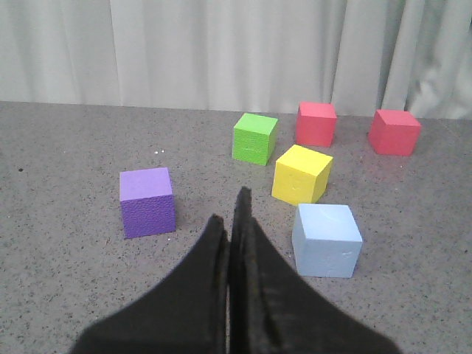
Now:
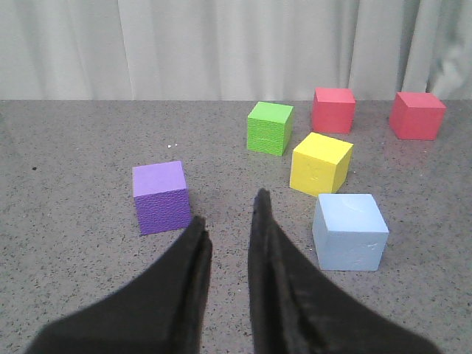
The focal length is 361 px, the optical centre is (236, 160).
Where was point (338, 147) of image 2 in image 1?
[318, 160]
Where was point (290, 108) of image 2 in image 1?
[275, 120]
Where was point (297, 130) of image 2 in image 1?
[281, 142]
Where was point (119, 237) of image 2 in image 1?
[104, 239]
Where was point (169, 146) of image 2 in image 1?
[156, 152]
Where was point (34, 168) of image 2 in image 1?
[20, 169]
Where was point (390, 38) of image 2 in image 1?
[371, 58]
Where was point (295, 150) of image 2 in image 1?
[278, 160]
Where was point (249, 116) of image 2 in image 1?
[235, 127]
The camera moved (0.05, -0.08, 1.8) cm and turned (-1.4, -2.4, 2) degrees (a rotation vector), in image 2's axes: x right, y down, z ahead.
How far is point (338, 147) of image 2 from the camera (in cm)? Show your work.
In image 1: (318, 160)
Lens distortion: small
Corrected for the turn = (318, 160) rotated by (1.4, 2.4, -2) degrees = (334, 148)
Parallax in x = 334 - 338 = -4 px, too small to triangulate
Depth by eye ≈ 47.9 cm
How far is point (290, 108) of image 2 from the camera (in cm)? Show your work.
In image 1: (275, 120)
Lens distortion: small
Corrected for the turn = (275, 120) rotated by (1.4, 2.4, -2) degrees = (289, 109)
Parallax in x = 289 - 290 = -1 px, too small to triangulate
Depth by eye ≈ 58.2 cm
